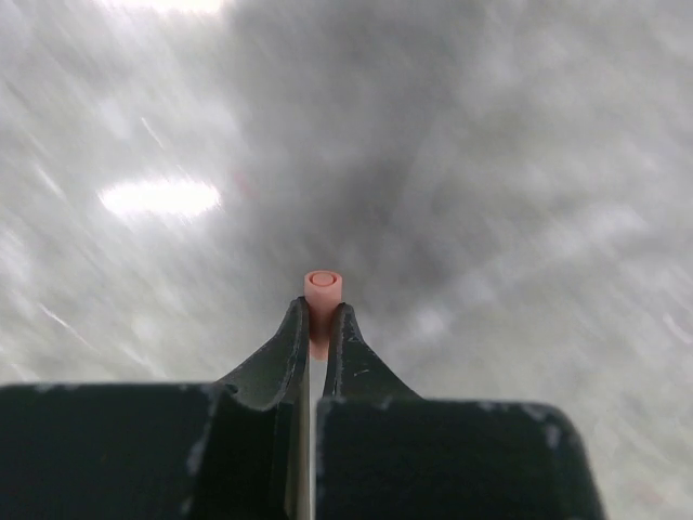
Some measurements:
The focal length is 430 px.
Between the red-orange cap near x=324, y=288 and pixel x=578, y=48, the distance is 4.4 in.
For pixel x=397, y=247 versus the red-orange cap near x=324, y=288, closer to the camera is the red-orange cap near x=324, y=288.
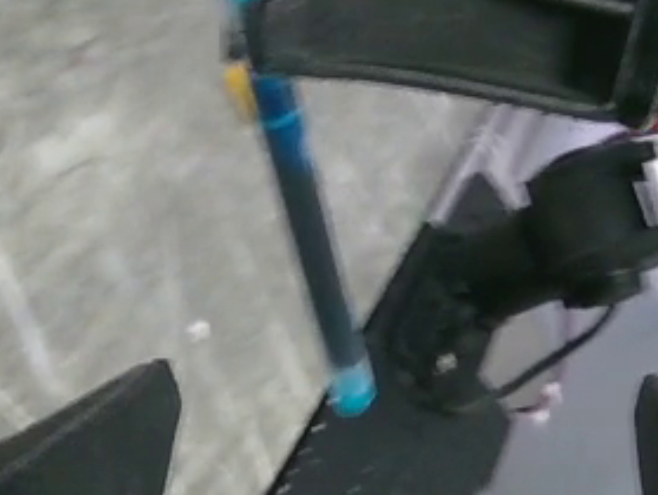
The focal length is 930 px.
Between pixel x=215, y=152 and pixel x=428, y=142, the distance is 7.9 in.
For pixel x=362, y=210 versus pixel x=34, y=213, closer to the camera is pixel x=34, y=213.
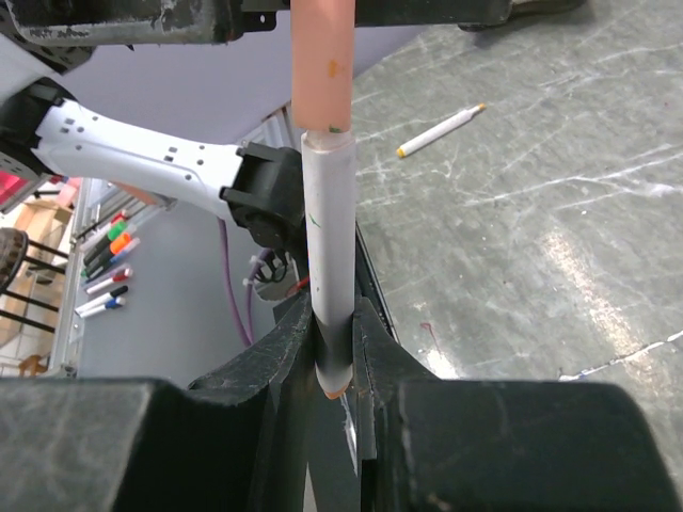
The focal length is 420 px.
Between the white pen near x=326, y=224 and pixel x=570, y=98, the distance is 17.1 in.
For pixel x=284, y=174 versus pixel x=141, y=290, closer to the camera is pixel x=284, y=174.
